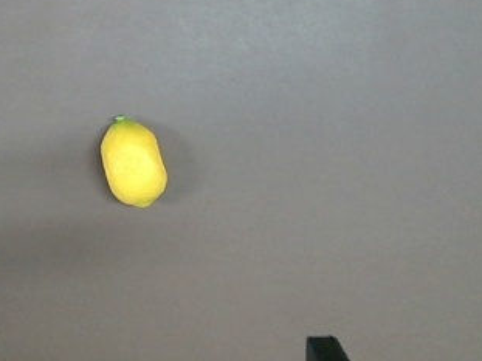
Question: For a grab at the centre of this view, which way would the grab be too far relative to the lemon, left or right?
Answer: Right.

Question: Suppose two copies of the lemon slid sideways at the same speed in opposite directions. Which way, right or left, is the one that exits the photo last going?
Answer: Right.

